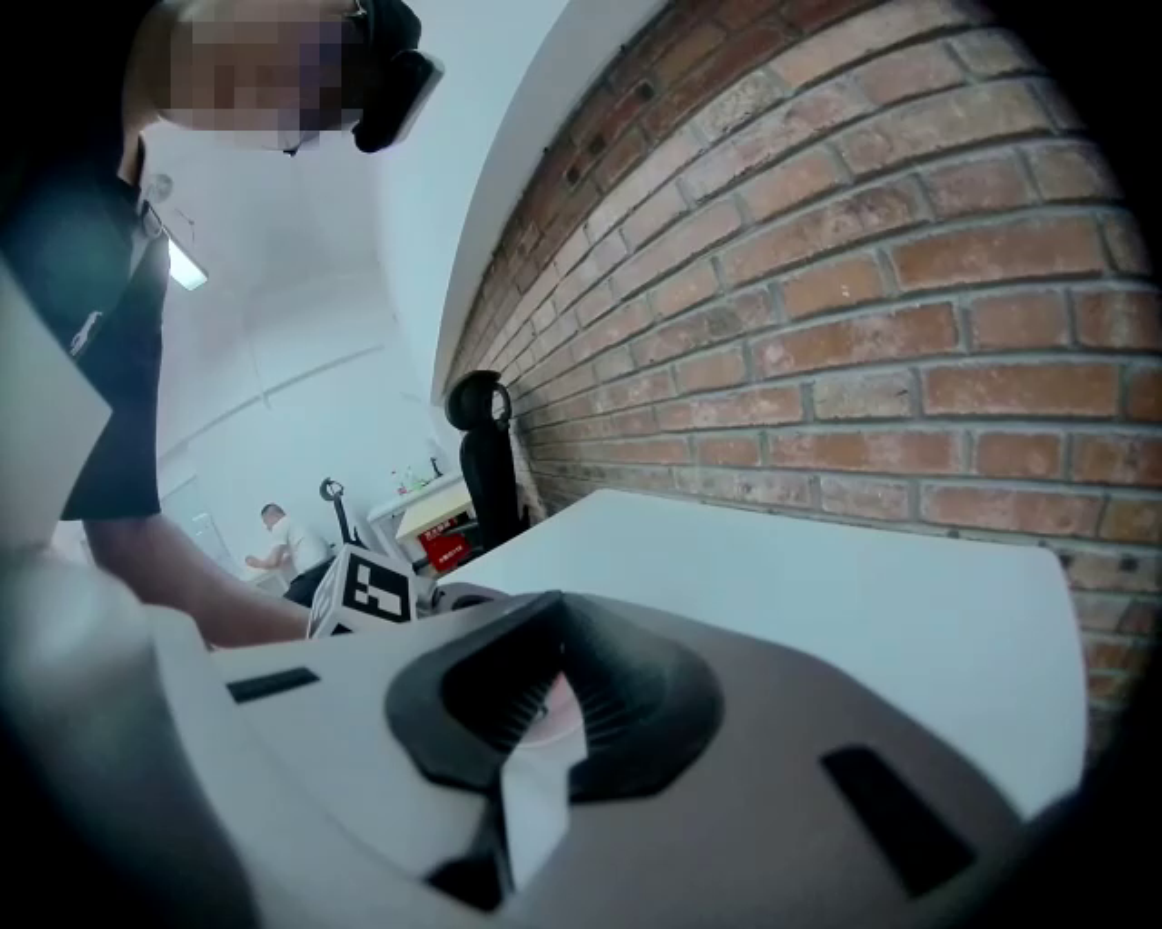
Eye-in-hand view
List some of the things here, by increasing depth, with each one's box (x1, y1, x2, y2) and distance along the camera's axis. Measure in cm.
white cube with marker: [307, 544, 418, 639], 14.8 cm
black office chair: [445, 370, 528, 552], 73.0 cm
white desk: [396, 481, 472, 543], 129.1 cm
white desk: [367, 474, 463, 561], 163.4 cm
red box: [419, 513, 470, 573], 189.9 cm

